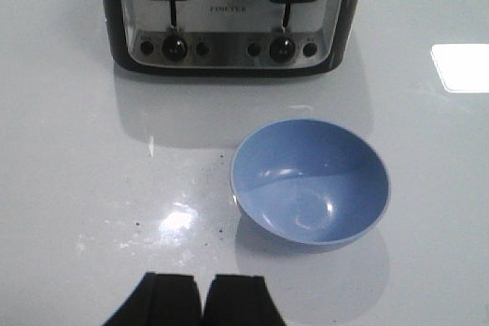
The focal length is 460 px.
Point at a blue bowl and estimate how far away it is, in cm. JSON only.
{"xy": [309, 181], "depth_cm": 44.9}
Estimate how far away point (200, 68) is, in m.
0.51
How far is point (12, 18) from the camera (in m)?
0.60
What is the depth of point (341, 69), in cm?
54.3
